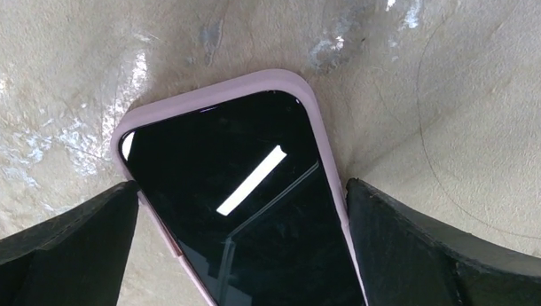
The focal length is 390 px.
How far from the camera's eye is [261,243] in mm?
158

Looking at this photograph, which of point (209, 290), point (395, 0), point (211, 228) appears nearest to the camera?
point (395, 0)

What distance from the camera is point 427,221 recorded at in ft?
0.340

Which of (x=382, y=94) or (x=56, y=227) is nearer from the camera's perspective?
(x=56, y=227)

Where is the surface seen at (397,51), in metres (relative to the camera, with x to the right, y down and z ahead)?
(0.040, -0.033, 0.125)

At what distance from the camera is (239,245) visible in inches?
6.26

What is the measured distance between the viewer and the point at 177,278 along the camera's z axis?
0.634ft

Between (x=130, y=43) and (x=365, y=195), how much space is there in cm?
9.1

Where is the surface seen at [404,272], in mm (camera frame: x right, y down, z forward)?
(32, 29, 96)

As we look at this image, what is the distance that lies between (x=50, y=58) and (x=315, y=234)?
117 mm

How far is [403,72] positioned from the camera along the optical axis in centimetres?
13.0

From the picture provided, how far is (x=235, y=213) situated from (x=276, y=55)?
6.2 centimetres

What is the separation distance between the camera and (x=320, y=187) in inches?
5.62

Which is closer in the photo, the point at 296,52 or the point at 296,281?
the point at 296,52

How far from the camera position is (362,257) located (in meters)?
0.128

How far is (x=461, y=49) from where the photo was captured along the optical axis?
125 millimetres

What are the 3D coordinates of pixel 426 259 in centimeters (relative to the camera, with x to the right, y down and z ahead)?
(3.3, 2.3, 8.5)

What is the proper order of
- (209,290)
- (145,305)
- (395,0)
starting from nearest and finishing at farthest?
(395,0) < (209,290) < (145,305)

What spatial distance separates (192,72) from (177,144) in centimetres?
2.6

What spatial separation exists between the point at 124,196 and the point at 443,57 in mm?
114

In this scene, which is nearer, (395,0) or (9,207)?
(395,0)

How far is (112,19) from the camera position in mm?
118

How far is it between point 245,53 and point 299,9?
0.022 metres
